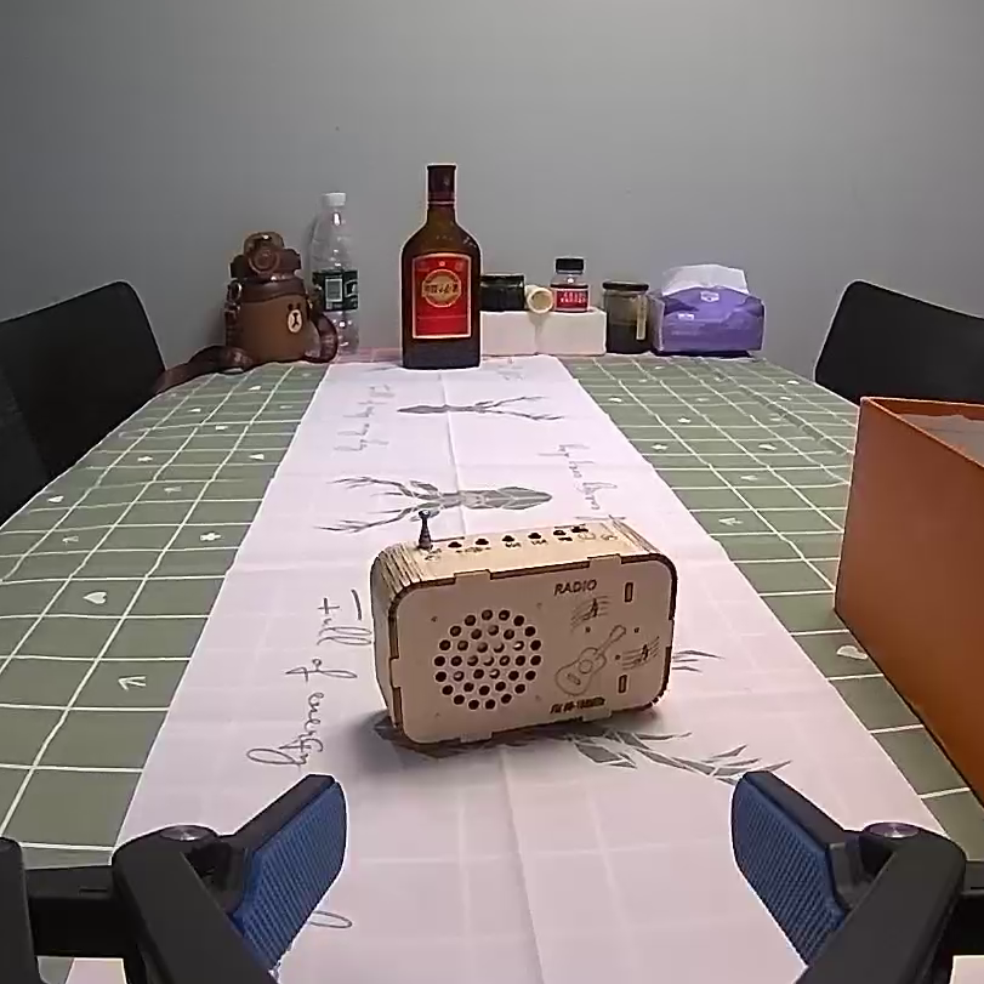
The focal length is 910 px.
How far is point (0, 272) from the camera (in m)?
1.108
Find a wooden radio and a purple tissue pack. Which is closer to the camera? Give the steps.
Wooden radio: pixel (504, 632), depth: about 33.8 cm
Purple tissue pack: pixel (705, 320), depth: about 119.1 cm
Comparison: 33.8 < 119.1
Closer to the camera: wooden radio
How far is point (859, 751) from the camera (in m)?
0.349
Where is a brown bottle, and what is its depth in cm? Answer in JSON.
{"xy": [443, 260], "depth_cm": 104.2}
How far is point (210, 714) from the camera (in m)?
0.367
